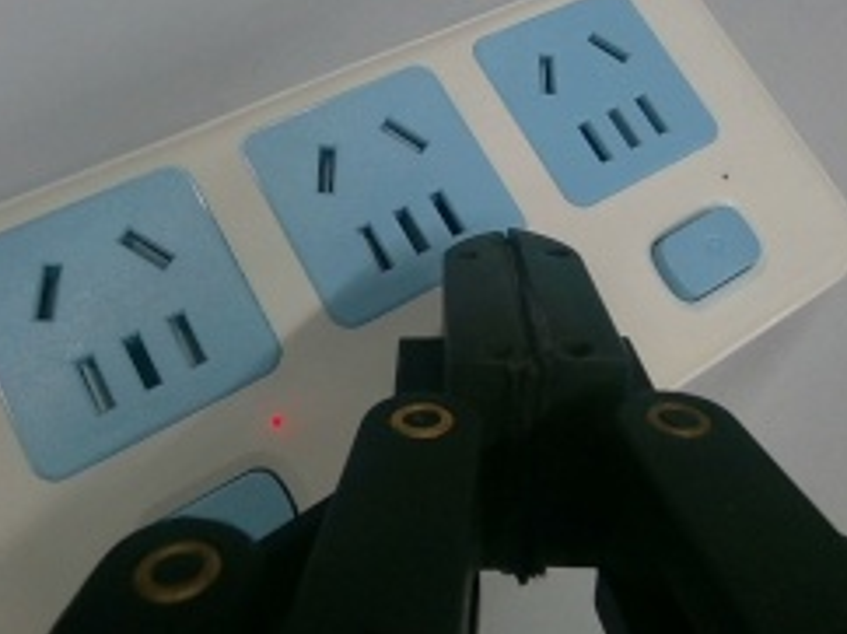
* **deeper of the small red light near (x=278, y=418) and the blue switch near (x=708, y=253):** blue switch
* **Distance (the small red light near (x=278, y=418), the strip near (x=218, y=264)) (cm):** 2
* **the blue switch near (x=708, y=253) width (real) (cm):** 1
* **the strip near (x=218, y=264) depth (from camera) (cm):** 11
